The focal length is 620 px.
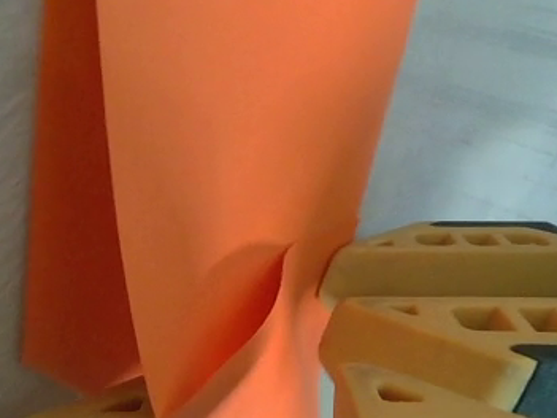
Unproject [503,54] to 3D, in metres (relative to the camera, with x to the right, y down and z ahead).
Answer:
(0.082, -0.056, 0.224)

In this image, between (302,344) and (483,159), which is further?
(483,159)

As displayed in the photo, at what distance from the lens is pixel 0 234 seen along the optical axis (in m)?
0.071

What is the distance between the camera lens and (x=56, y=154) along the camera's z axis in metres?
0.074

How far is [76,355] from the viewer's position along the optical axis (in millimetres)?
89

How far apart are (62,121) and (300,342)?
0.097 metres

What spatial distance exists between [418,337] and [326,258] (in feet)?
0.129

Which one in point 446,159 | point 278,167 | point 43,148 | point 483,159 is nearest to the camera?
point 43,148

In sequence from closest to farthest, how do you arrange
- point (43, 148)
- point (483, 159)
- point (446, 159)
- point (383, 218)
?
point (43, 148) < point (383, 218) < point (446, 159) < point (483, 159)

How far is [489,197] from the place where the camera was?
289 mm

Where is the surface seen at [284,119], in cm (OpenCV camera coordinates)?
(0.1, -1.6, 11.3)

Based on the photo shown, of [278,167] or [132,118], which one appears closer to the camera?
[132,118]

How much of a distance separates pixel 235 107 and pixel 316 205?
4.3cm

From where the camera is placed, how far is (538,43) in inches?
10.48

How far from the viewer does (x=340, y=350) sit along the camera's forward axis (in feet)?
0.424

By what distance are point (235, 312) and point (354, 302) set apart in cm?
2.5

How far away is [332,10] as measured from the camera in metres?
0.113

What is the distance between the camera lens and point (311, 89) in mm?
117

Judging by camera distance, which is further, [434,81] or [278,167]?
[434,81]

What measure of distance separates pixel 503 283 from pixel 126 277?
10.3 cm

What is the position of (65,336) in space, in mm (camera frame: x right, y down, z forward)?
(-30, 18, 86)

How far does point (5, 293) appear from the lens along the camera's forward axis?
7.5 centimetres
